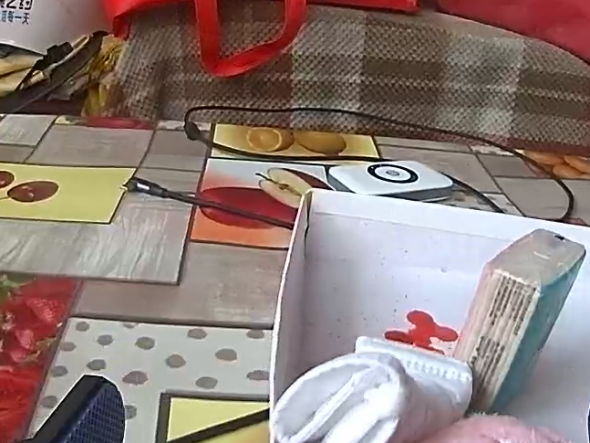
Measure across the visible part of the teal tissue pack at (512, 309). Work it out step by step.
Physical size: about 7.4 cm
Edge pixels: (471, 399), (549, 231)
Size in pixels = sqrt((549 - 471)^2 + (399 - 231)^2) = 185 px
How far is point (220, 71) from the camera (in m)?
0.608
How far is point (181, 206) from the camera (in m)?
0.374
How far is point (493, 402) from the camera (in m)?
0.213
